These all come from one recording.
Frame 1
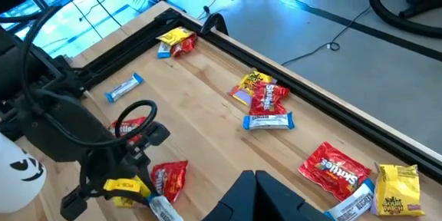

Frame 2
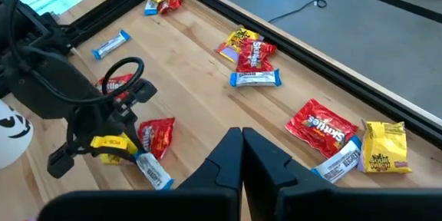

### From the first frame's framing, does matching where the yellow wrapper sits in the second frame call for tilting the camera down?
yes

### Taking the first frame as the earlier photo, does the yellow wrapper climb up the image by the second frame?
yes

